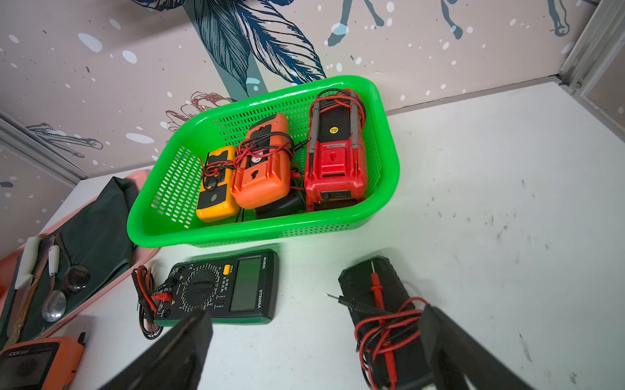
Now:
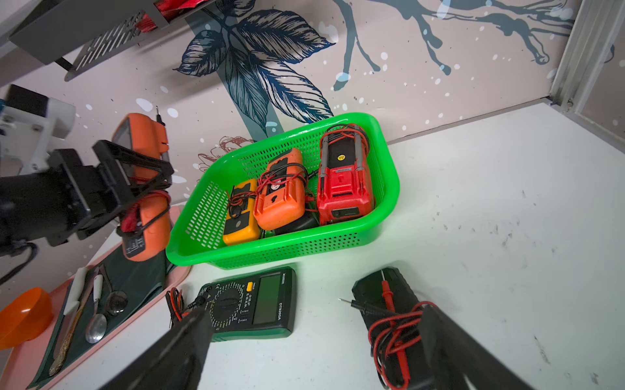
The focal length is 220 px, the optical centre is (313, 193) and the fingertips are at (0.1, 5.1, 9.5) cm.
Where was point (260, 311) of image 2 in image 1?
[238, 297]
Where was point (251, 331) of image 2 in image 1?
[228, 318]
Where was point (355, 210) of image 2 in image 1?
[347, 193]
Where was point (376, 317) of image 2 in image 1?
[365, 315]
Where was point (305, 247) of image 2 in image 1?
[290, 233]
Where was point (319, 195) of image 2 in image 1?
[307, 174]
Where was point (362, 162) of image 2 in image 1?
[358, 139]
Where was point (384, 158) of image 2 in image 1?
[383, 134]
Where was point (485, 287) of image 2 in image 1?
[476, 281]
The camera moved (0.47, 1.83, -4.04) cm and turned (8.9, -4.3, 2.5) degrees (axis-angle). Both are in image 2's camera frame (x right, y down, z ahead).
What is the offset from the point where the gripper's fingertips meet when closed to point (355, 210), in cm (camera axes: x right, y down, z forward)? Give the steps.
In image 1: (347, 193)
Lens distortion: small, but non-square pixels can throw off triangulation
Estimated depth ≈ 30.7 cm
Right of the camera ≈ 5.9 cm
Down from the camera ≈ 2.2 cm
Offset = (right, down, depth) - fingertips = (5.9, 2.2, 30.7) - (0.1, 5.1, 9.5) = (5.8, -2.9, 21.2) cm
Between the fingers? no
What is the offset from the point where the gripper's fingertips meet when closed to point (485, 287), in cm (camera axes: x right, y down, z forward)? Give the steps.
In image 1: (476, 281)
Lens distortion: small
Corrected for the turn = (476, 281) rotated by (-8.9, 4.3, -2.5) degrees = (523, 322)
Shift in x = 523 - 485 = 38 px
Pixels from centre = 523 - 313 = 210 px
Depth = (focal length · move right - pixels from centre · move ahead) / shift = (220 · 0.47 - 210 · (-4.04)) / 38 = (103.4 - (-848.4)) / 38 = 951.8 / 38 = 25.0 cm
Right of the camera ≈ 19.7 cm
Down from the camera ≈ 10.1 cm
Offset = (right, down, depth) - fingertips = (19.7, 10.1, 25.0) - (0.1, 5.1, 9.5) = (19.6, 5.0, 15.5) cm
Between the fingers? no
